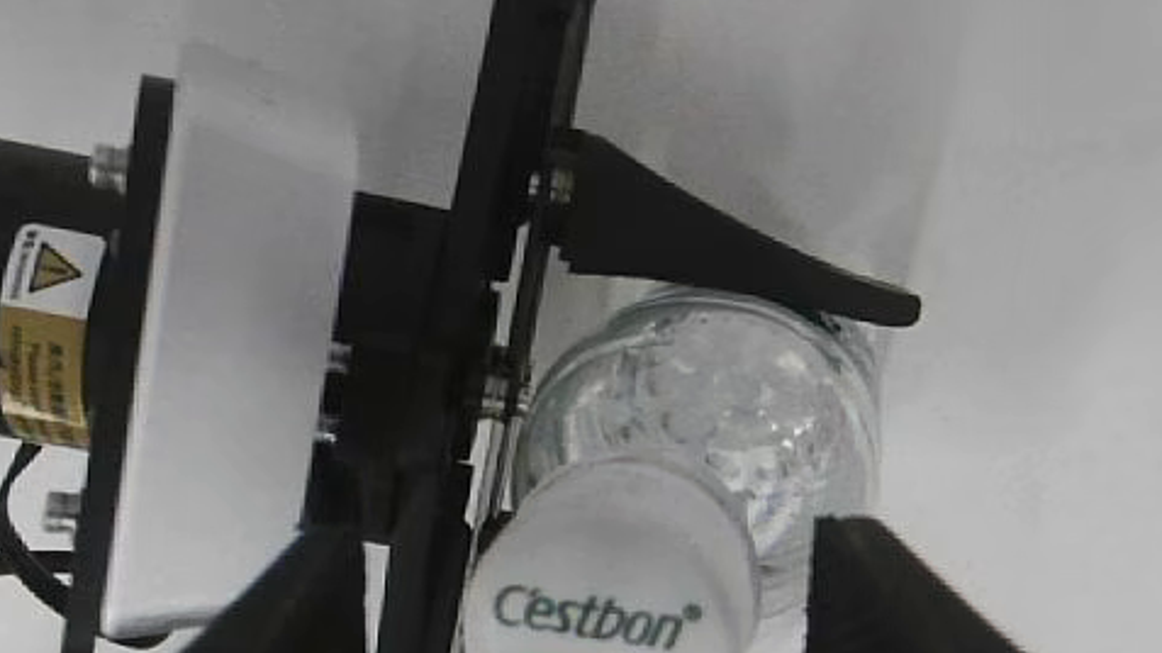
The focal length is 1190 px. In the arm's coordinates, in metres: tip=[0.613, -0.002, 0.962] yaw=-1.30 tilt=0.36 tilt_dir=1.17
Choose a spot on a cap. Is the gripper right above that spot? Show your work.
Cap: at (612, 642)
Where the gripper would land: (611, 580)
Offset right in the image ≈ 0.000 m
Offset up in the image ≈ -0.007 m
Image right, in the arm's axes = (cos(yaw), sin(yaw)) = (cos(-1.30), sin(-1.30)) = (0.267, -0.964)
Image up, in the arm's axes = (-sin(yaw), cos(yaw)) = (0.964, 0.267)
Move = offset right · image right + offset up · image up = 0.000 · (0.267, -0.964) + (-0.007) · (0.964, 0.267) = (-0.007, -0.002) m
Target = tip + move = (0.613, -0.002) + (-0.007, -0.002) = (0.606, -0.004) m
Distance to move = √((-0.007)² + (-0.002)²) = 0.007 m
Lined up (within 0.02 m)? 0.007 < 0.02, so yes
